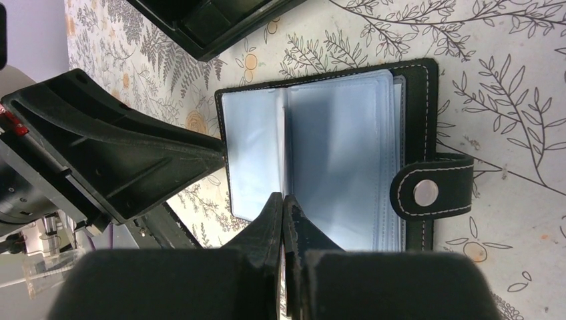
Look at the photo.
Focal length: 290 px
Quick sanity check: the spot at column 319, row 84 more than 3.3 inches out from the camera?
yes
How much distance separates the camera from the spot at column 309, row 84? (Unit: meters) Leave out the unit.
0.16
